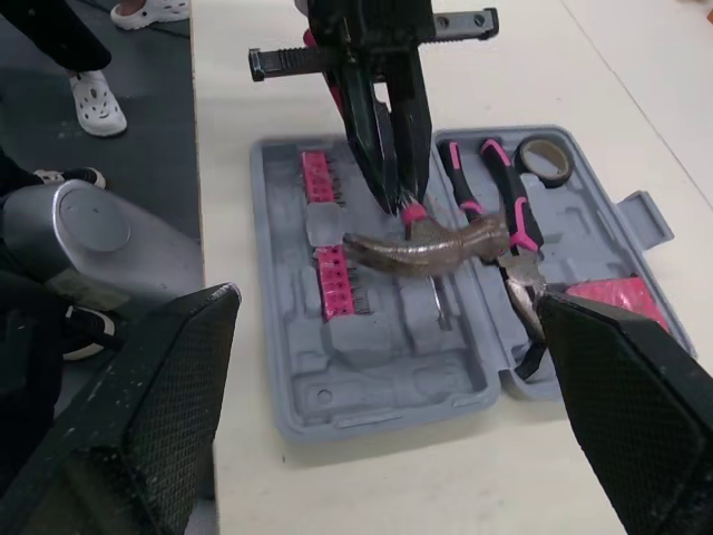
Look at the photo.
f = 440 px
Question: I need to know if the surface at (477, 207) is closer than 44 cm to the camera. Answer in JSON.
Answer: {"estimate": true}

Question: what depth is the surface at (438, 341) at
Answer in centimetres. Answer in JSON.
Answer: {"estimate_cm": 23.9}

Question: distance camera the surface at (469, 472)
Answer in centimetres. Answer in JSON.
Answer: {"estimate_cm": 22.7}

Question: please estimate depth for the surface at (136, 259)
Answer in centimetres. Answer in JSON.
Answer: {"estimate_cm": 35.1}

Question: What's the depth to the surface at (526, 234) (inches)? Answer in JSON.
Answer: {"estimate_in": 10.9}

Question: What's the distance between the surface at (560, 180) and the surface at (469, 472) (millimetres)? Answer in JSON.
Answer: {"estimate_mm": 212}

